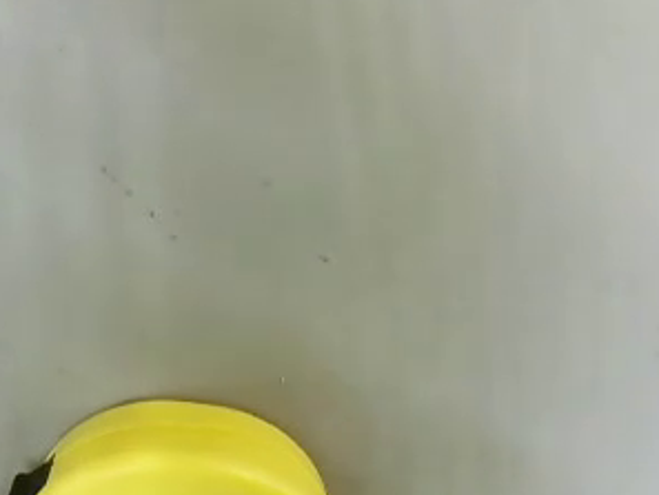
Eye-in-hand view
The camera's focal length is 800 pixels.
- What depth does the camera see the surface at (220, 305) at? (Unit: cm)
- 13.4 cm
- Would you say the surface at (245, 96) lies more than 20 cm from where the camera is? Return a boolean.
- False
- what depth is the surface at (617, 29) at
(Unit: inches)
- 5.1 in
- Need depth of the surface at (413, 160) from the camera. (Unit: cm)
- 13.1 cm
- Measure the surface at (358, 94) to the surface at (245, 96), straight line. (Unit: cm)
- 1.8 cm
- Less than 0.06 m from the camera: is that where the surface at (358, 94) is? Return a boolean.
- False
